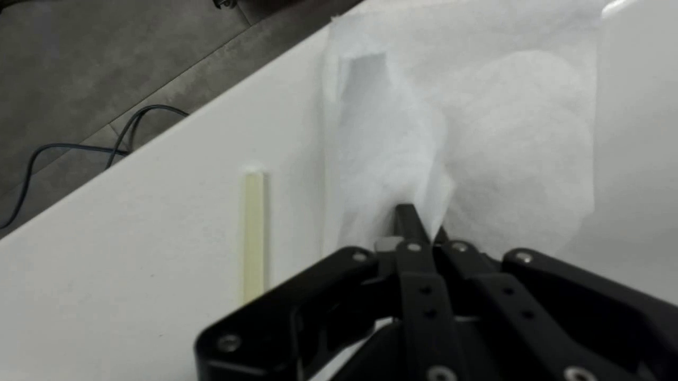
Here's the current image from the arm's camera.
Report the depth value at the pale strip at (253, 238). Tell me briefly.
Approximately 17.4 cm.

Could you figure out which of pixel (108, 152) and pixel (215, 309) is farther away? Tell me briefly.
Looks like pixel (108, 152).

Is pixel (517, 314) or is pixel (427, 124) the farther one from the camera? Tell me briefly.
Probably pixel (427, 124).

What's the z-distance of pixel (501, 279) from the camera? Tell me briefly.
That's 10.3 cm.

